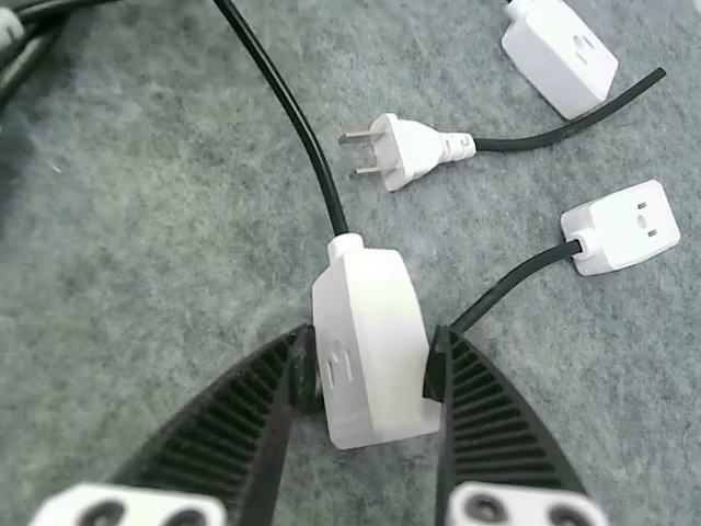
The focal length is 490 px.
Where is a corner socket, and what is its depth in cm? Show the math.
Pixel: (556, 55)
Endpoints: (526, 78), (586, 24)
Apparent span = √((586 − 526)² + (78 − 24)²) = 81 px
Real span ≈ 3.5 cm
Depth = focal length × real span ÷ apparent span = 490 × 3.5 ÷ 81 = 21.2 cm
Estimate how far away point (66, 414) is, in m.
0.113
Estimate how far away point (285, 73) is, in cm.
16.2
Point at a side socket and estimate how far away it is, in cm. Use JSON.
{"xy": [623, 228], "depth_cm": 19.7}
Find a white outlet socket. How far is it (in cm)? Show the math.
Pixel: (366, 289)
Endpoints: (354, 234), (386, 442)
Apparent span = √((386 − 354)² + (442 − 234)²) = 210 px
Real span ≈ 5.4 cm
Depth = focal length × real span ÷ apparent span = 490 × 5.4 ÷ 210 = 12.6 cm
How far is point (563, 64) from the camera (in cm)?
20.6
